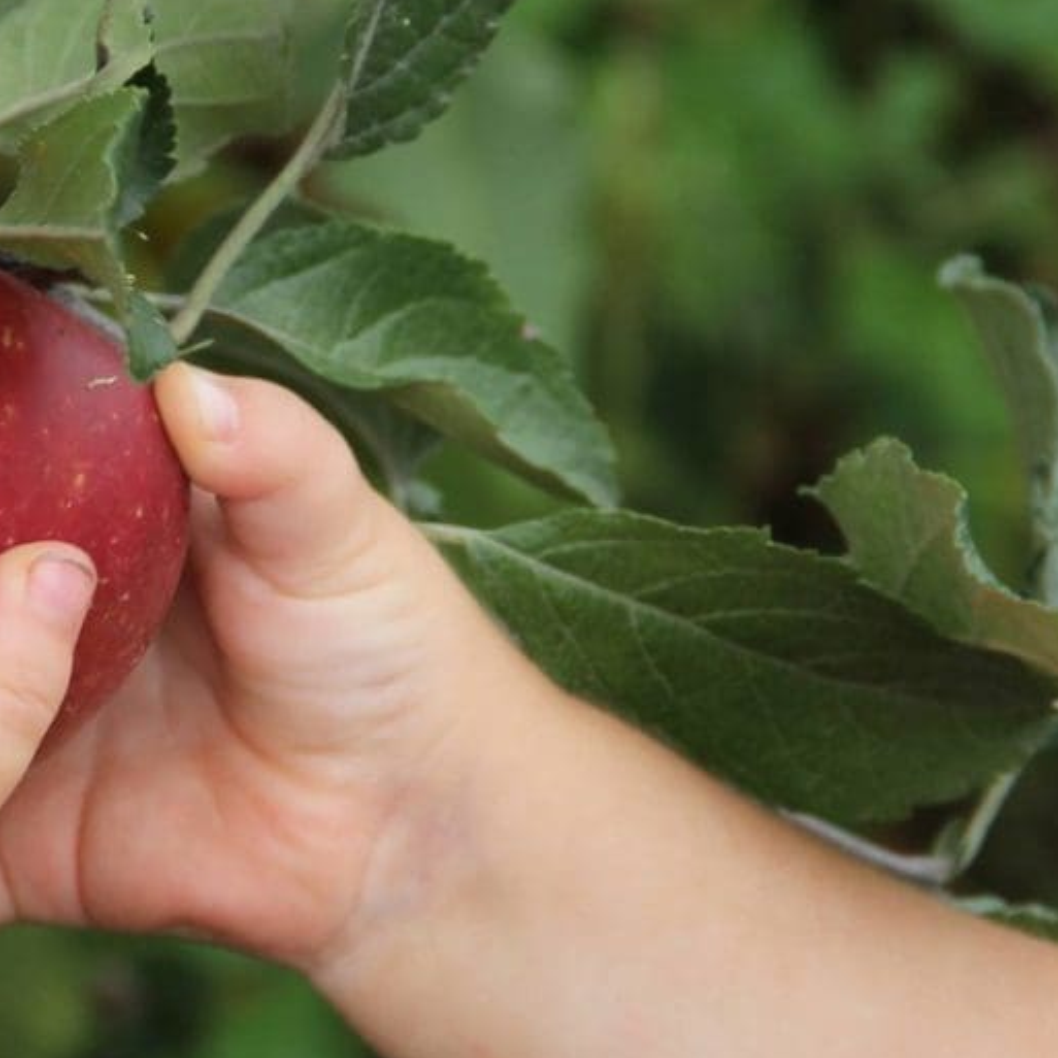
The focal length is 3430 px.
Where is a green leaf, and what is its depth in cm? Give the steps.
Location: (759, 658)
Opposite edges: (444, 537), (1026, 755)
Apparent size = √((1026 − 444)² + (755 − 537)²) = 621 px
True size ≈ 7.5 cm
Distance = focal length × true size ÷ apparent size = 3430 × 7.5 ÷ 621 = 41.4 cm
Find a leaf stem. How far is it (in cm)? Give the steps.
Location: (258, 213)
Opposite edges: (172, 339), (345, 93)
Apparent size = √((345 − 172)² + (339 − 93)²) = 301 px
True size ≈ 3.4 cm
Distance = focal length × true size ÷ apparent size = 3430 × 3.4 ÷ 301 = 38.7 cm
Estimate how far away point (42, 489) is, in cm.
36.3
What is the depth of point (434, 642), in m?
0.44
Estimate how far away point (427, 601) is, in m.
0.43
